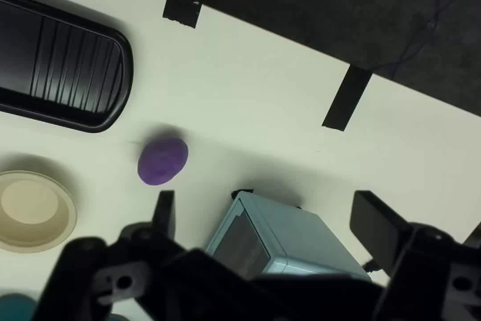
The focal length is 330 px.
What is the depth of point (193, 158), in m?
0.569
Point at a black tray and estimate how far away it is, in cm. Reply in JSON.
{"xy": [20, 59], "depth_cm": 44.3}
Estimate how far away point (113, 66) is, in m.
0.466
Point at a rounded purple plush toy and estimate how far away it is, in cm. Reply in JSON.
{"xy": [163, 158], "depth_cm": 49.7}
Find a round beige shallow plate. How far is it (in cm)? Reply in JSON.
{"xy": [22, 215], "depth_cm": 55.5}
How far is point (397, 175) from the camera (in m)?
0.671
